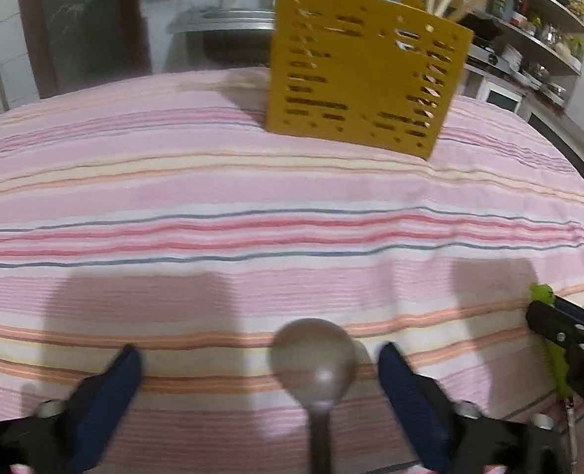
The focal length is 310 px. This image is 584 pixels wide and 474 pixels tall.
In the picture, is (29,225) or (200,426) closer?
(200,426)

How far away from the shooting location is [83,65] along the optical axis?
3.571 feet

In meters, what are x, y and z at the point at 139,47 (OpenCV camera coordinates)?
(-0.690, -0.939, 1.127)

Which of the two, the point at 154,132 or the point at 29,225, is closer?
the point at 29,225

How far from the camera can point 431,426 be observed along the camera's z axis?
6.4 centimetres

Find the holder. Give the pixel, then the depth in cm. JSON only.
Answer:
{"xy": [367, 84], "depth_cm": 21.1}

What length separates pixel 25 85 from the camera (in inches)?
39.47

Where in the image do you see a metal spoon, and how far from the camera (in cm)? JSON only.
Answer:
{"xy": [315, 368], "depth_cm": 11.5}

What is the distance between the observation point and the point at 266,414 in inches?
4.00

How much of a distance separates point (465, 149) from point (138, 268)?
31.3 centimetres

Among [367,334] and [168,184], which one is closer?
[367,334]

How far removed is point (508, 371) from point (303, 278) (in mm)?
126

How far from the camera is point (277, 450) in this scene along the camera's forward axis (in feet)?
0.304

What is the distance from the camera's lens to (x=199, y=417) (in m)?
0.098

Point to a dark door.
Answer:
[85,18]

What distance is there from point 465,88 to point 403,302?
1369 millimetres

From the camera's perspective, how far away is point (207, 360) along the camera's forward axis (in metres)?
0.114

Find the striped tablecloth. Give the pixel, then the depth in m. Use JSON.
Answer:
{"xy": [207, 206], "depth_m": 0.172}

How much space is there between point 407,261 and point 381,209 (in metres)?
0.041

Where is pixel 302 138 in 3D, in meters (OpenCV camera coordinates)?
(0.010, -0.081, 0.242)

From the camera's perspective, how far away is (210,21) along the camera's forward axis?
2.431ft
